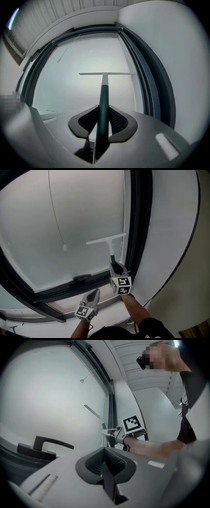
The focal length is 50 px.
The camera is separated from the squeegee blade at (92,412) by 31.9 cm.
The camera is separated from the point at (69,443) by 17.1 cm.
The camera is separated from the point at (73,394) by 21.7 cm.
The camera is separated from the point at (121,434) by 16.0 cm.
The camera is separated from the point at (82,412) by 25.9 cm.
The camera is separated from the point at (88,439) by 26.9 cm.
